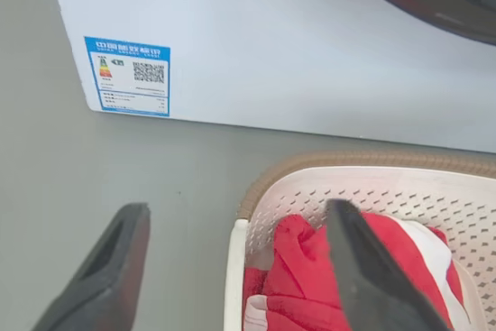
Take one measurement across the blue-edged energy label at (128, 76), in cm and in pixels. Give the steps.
Actual span ≈ 7.5 cm
Edge pixels: (93, 73), (171, 81)
Span in the image = sqrt((171 - 93)^2 + (81 - 73)^2) = 78 px
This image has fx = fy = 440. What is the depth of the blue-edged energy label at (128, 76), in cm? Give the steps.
Distance = focal length * actual span / span in the image = 440 * 7.5 / 78 = 42.3 cm
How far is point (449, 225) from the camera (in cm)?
40.4
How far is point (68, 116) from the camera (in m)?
0.493
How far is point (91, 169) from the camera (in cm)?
47.2
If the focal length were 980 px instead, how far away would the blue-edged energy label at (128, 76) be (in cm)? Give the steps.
Distance = focal length * actual span / span in the image = 980 * 7.5 / 78 = 94.2 cm
